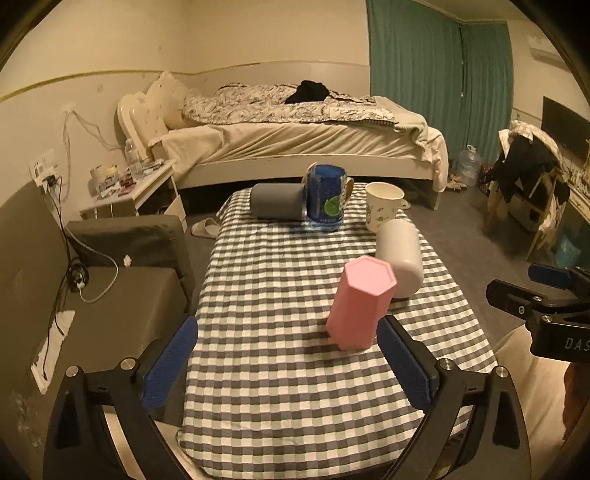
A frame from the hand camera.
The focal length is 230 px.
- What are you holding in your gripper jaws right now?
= Nothing
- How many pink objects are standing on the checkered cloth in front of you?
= Just one
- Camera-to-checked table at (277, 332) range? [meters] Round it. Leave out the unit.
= 0.26
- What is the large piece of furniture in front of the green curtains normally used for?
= It is a bed, used for sleeping or resting.
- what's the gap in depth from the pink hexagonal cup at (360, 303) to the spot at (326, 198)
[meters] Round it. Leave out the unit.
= 0.17
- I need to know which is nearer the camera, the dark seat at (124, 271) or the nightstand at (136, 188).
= dark seat
